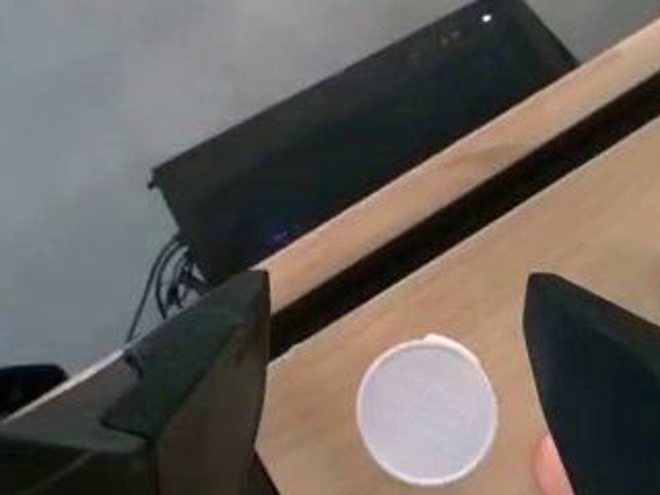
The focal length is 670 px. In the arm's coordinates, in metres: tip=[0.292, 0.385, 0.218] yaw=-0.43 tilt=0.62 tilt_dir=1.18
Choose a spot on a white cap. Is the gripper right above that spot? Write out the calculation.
White cap: pixel (423, 390)
Going straight down, the gripper lands at: (394, 333)
Offset right in the picture ≈ 0.008 m
Offset up in the picture ≈ -0.015 m
Picture right, in the arm's axes = (cos(yaw), sin(yaw)) = (cos(-0.43), sin(-0.43)) = (0.909, -0.417)
Picture up, in the arm's axes = (-sin(yaw), cos(yaw)) = (0.417, 0.909)
Move = offset right × picture right + offset up × picture up = 0.008 × (0.909, -0.417) + (-0.015) × (0.417, 0.909) = (0.001, -0.017) m
Goal = tip + move = (0.292, 0.385) + (0.001, -0.017) = (0.293, 0.368) m
Length of the move = √(0.001² + (-0.017)²) = 0.017 m
Lined up (within 0.02 m)? 0.017 < 0.02, so yes
